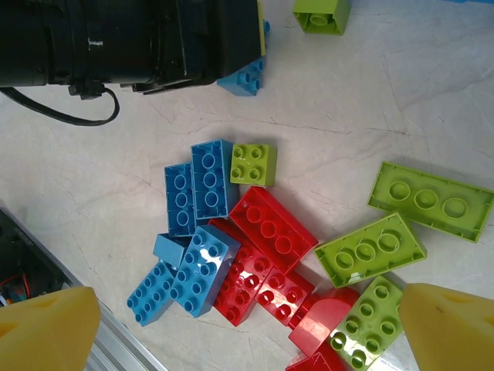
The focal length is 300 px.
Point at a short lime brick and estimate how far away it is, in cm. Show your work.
Pixel: (252, 160)
Edges: (232, 162), (275, 166)
Span in the image = √((275 - 232)² + (166 - 162)²) = 43 px
Actual span ≈ 3.5 cm
Depth = focal length · actual span / span in the image = 300 · 3.5 / 43 = 24.4 cm
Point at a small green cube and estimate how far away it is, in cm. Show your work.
Pixel: (318, 15)
Edges: (296, 17), (348, 17)
Span in the image = 348 - 296 = 52 px
Actual span ≈ 3.8 cm
Depth = focal length · actual span / span in the image = 300 · 3.8 / 52 = 21.9 cm
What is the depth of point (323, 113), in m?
0.233
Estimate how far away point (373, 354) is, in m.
0.198
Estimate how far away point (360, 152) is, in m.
0.218
